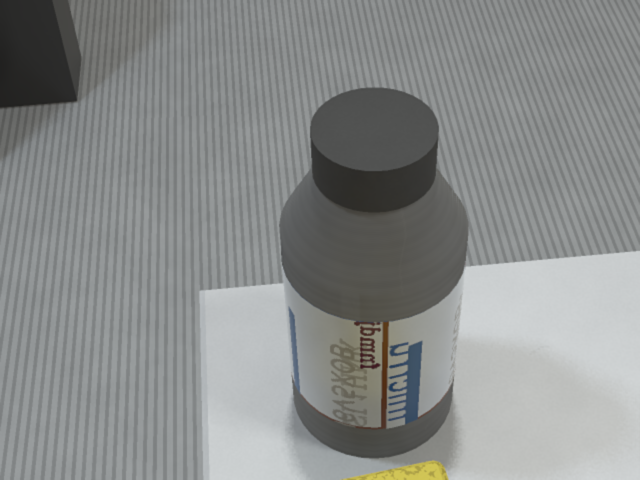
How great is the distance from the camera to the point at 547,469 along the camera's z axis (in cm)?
30.3

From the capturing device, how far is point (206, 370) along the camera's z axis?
1.086ft

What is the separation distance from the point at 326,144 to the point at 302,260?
0.032 m

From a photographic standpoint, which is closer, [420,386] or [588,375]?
[420,386]

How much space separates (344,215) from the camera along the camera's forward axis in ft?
0.823

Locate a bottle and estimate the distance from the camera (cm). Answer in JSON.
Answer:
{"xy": [373, 276], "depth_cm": 25.4}

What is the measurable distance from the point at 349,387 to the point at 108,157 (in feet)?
4.141

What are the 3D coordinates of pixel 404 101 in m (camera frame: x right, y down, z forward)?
(0.020, -0.033, 0.255)

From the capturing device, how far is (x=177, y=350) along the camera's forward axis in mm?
1258

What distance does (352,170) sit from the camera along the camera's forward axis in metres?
0.240

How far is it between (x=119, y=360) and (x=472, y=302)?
95.6 cm

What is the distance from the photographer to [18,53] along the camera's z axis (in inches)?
59.58

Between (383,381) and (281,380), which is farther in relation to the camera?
(281,380)

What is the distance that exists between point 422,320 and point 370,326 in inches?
0.53

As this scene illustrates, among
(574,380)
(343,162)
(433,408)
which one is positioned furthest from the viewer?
(574,380)

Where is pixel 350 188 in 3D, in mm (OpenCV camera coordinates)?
(7, -12, 244)

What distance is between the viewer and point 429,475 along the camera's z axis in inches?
10.78

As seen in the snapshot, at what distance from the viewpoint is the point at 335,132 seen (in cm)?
24.8
